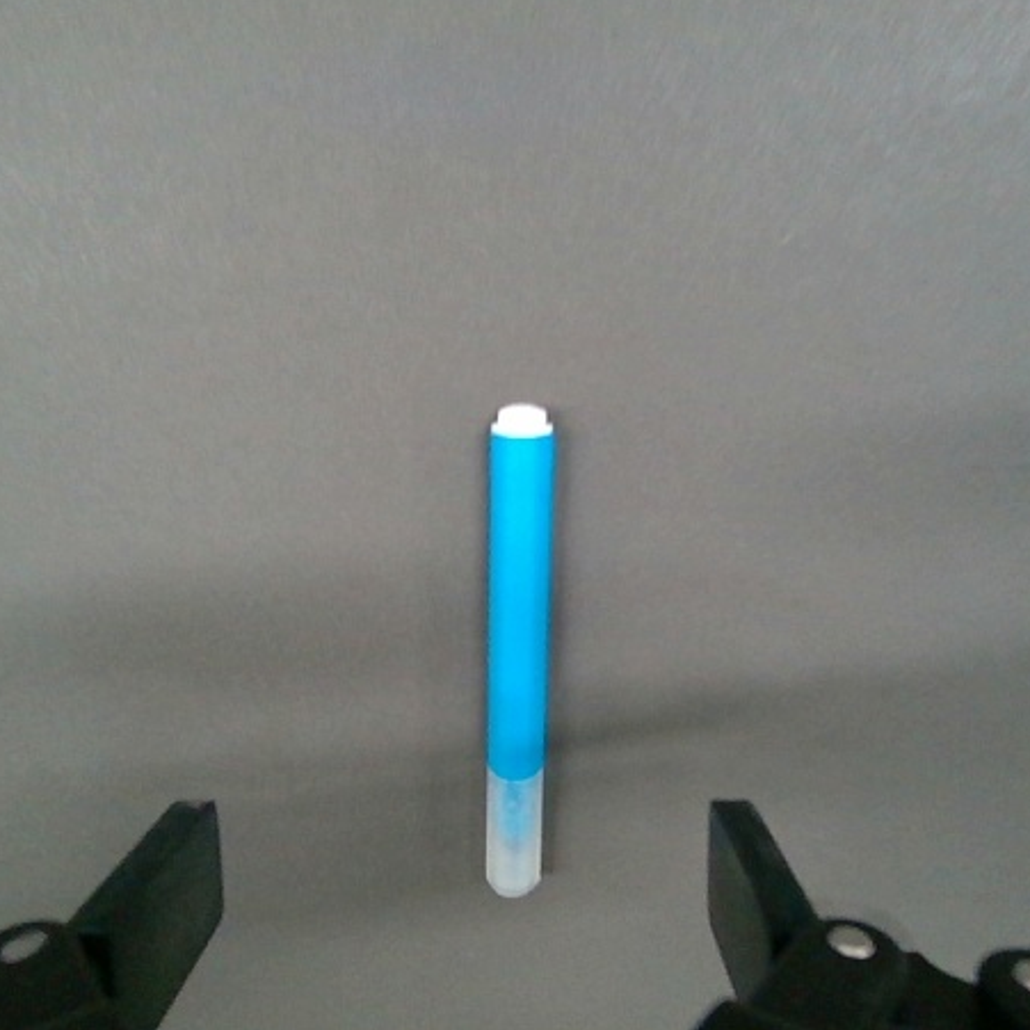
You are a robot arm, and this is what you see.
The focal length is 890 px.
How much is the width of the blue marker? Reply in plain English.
I'd estimate 0.015 m.
